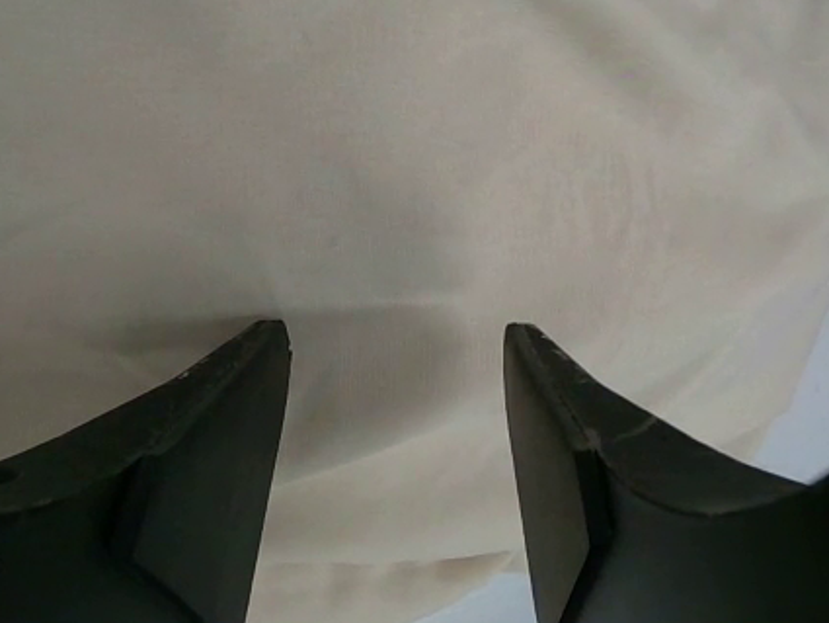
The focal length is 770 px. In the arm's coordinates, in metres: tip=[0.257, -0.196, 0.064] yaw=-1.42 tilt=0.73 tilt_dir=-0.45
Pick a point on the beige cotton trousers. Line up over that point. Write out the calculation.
Beige cotton trousers: at (393, 69)
Spot straight below the gripper: (375, 313)
Gap right in the picture ≈ 0.004 m
Gap up in the picture ≈ 0.051 m
Picture right, in the arm's axes = (cos(yaw), sin(yaw)) = (cos(-1.42), sin(-1.42)) = (0.150, -0.989)
Picture up, in the arm's axes = (-sin(yaw), cos(yaw)) = (0.989, 0.150)
Move = gap right · picture right + gap up · picture up = 0.004 · (0.150, -0.989) + 0.051 · (0.989, 0.150) = (0.051, 0.004) m
Goal = tip + move = (0.257, -0.196) + (0.051, 0.004) = (0.308, -0.192) m
Length of the move = √(0.051² + 0.004²) = 0.051 m
Lined up already (within 0.02 m)? 0.051 ≥ 0.02, so no
